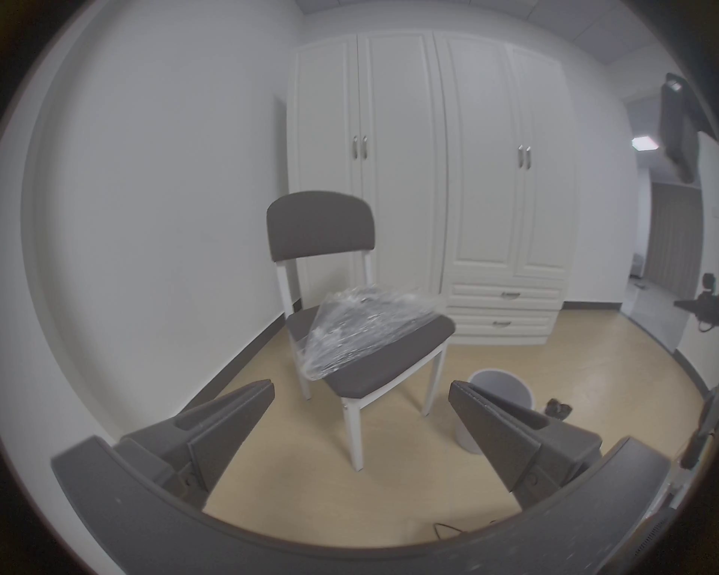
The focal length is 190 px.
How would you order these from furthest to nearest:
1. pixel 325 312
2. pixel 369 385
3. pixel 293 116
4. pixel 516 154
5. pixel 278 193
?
pixel 278 193, pixel 293 116, pixel 516 154, pixel 325 312, pixel 369 385

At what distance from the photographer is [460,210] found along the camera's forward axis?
803mm

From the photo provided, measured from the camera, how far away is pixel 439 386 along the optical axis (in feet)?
2.594

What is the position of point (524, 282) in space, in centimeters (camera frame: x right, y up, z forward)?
(87.1, 3.0, 83.1)

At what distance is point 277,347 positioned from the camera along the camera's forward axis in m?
1.091

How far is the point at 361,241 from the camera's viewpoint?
0.690m

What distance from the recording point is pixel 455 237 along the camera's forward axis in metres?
0.851

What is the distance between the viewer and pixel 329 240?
0.612m

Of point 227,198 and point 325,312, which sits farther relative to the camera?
point 227,198

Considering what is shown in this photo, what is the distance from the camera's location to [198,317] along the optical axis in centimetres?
66.7

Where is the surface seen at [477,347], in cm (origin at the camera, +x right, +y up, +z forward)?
(70.1, -35.0, 101.3)

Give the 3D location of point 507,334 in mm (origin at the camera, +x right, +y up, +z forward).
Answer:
(881, -270, 956)

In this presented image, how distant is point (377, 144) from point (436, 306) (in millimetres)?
771

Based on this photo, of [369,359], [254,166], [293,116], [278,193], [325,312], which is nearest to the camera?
[369,359]

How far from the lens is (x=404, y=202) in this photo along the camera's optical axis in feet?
2.773

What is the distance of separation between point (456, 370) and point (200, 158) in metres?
1.533

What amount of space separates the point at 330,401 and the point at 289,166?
1.154m

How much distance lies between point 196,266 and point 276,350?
645 millimetres

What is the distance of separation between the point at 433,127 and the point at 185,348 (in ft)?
4.658

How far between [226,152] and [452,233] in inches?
45.25

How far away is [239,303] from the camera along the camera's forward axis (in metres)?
0.909

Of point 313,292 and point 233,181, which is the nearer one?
point 233,181

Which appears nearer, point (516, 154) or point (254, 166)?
point (516, 154)
